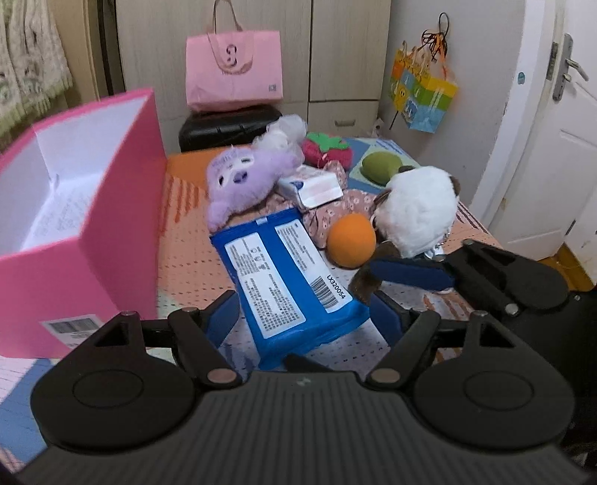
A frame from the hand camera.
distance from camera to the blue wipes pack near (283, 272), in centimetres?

19.0 centimetres

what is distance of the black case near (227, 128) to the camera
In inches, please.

31.5 inches

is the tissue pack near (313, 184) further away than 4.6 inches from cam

Yep

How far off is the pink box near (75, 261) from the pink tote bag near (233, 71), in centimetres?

85.3 centimetres

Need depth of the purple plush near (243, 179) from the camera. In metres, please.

0.259 metres

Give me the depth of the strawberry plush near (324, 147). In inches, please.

12.8 inches

